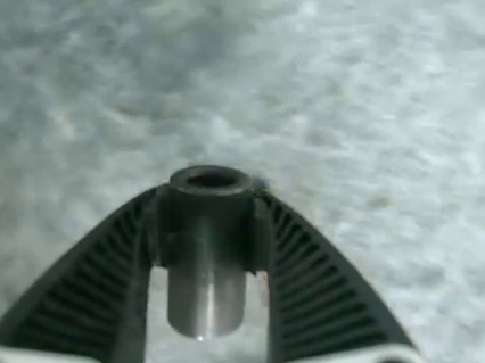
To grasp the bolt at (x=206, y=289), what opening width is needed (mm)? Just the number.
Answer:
20
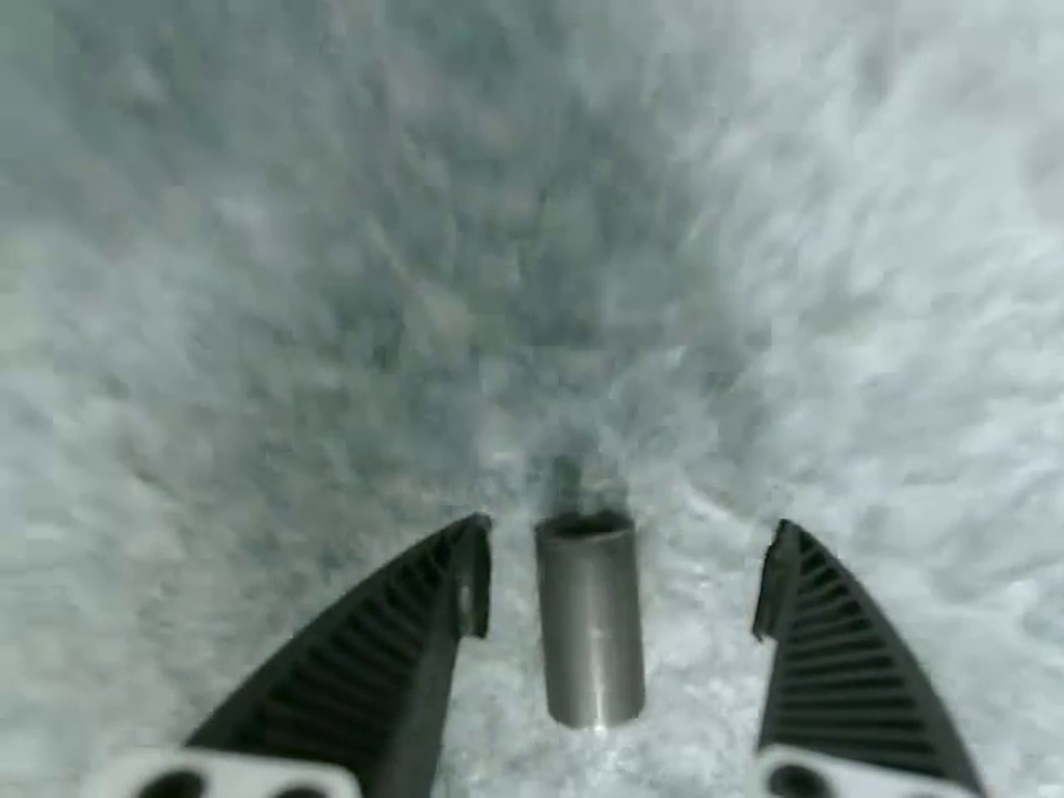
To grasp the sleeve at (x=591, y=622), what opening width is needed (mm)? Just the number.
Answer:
17
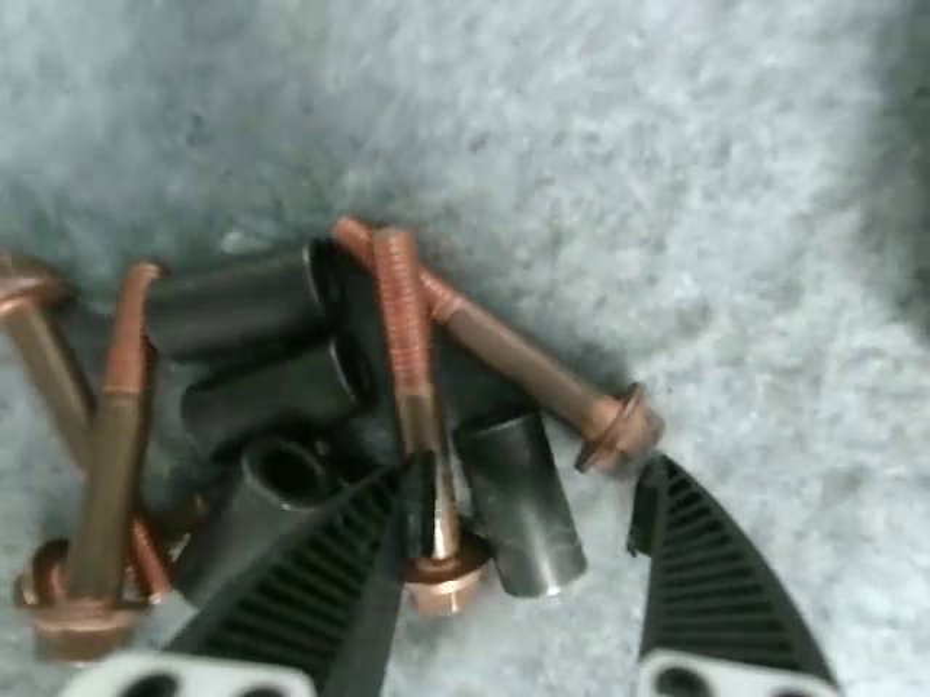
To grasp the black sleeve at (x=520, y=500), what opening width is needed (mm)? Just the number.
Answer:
19
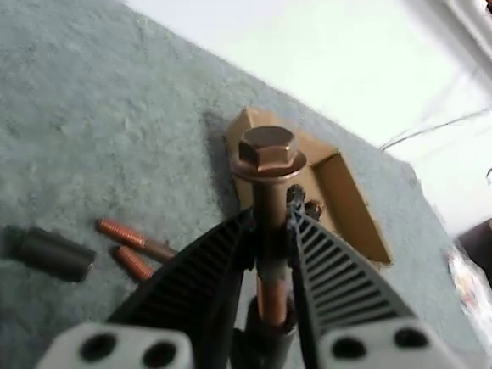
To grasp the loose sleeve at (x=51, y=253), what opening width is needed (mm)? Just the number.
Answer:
19
